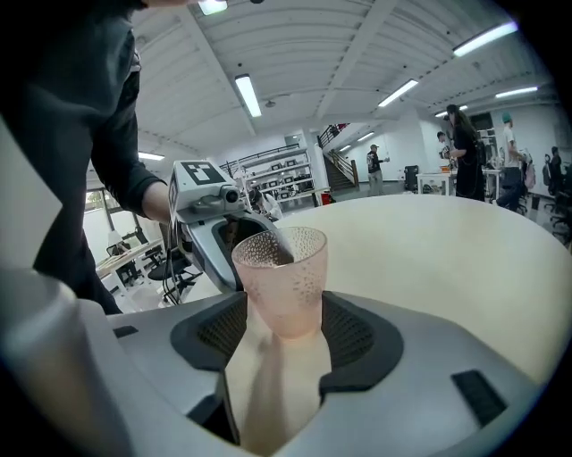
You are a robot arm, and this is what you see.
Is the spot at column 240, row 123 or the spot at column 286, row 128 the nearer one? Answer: The spot at column 240, row 123.
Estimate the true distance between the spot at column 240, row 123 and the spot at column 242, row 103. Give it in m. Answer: 1.02 meters.
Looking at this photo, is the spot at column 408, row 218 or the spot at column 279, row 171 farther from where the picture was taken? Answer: The spot at column 279, row 171.
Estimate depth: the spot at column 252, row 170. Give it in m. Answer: 3.87 meters.
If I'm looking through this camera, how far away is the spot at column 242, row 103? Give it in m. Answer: 2.08 meters.
